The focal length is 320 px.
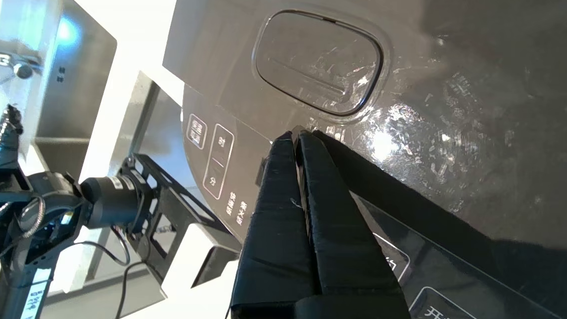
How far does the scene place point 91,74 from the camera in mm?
1003

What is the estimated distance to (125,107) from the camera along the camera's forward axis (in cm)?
65.7

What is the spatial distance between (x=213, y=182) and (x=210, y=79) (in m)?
0.07

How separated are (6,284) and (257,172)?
1.562 ft

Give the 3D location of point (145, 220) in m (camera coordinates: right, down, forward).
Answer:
(-0.234, 0.104, 0.533)

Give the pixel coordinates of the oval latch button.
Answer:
(319, 62)

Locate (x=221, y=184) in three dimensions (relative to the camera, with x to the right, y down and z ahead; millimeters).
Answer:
(-41, 16, 207)

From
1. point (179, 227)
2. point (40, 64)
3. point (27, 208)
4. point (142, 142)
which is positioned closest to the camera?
point (27, 208)

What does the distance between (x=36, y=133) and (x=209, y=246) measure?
0.89 meters

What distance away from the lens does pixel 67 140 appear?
104.1 cm

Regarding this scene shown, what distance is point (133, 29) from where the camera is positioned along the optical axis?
22.12 inches

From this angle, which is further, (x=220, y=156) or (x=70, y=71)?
(x=70, y=71)

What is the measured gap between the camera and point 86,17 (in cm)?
91.8

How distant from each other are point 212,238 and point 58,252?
0.23 metres

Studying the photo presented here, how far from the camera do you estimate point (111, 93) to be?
2.235 ft

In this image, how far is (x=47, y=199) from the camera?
1.337ft

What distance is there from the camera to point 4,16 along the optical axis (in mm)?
824

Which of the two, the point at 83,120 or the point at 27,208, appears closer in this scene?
the point at 27,208
